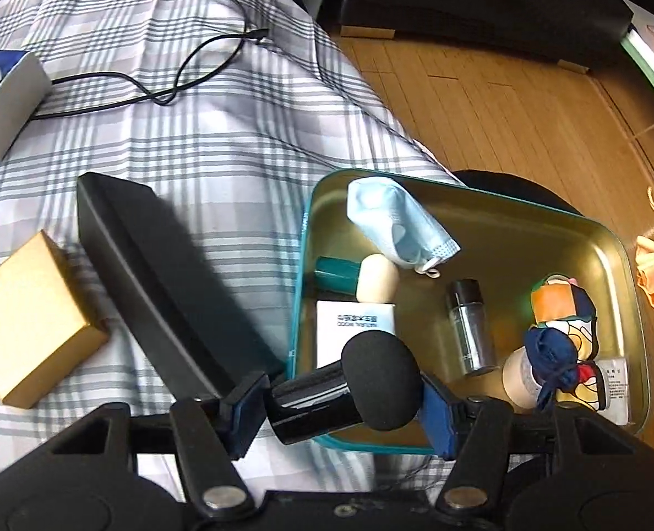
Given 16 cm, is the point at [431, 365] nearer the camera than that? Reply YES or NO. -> NO.
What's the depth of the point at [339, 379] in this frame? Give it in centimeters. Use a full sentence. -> The camera is separated from the point at [339, 379] by 13.2 cm.
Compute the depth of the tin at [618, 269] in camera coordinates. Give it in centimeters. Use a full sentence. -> The camera sees the tin at [618, 269] at a depth of 32.3 cm.
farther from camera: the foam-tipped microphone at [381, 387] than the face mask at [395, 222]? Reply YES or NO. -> NO.
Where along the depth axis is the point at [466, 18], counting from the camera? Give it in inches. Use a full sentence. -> The point at [466, 18] appears at a camera distance of 38.2 in.
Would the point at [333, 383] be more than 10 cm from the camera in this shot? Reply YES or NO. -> YES.
